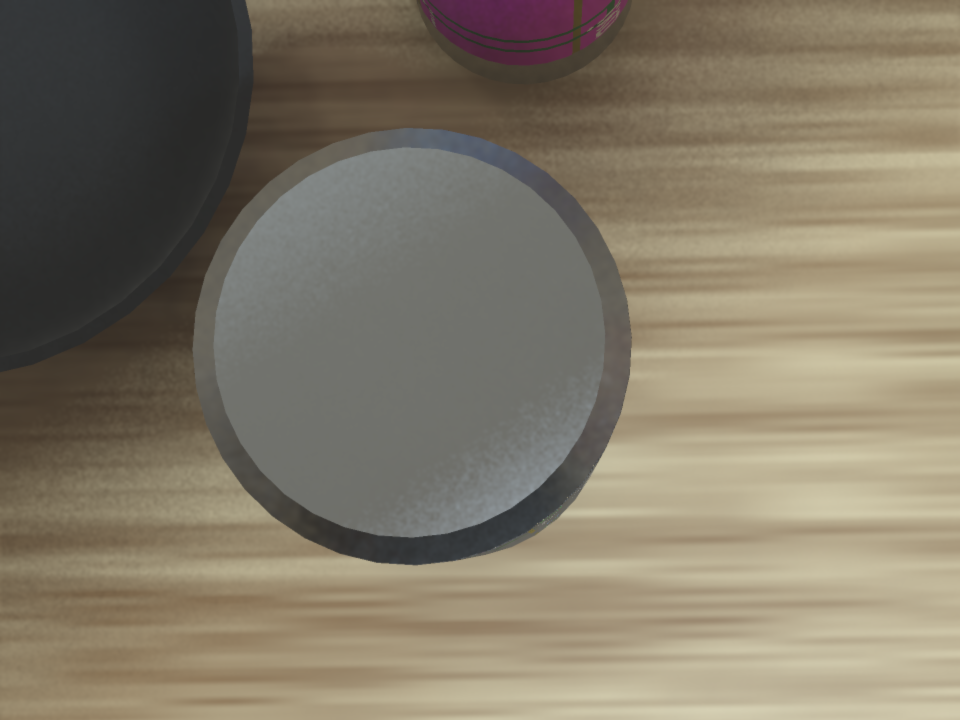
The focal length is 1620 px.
the spot at (439,316)/the spot at (487,634) closer to camera:
the spot at (439,316)
sensor-to-spot at (519,78) distance:
36.3 cm
front-most of the can located at (412,347), the spot at (208,207):
the can located at (412,347)
distance from the spot at (394,700) to the can located at (412,347):
13.8 cm
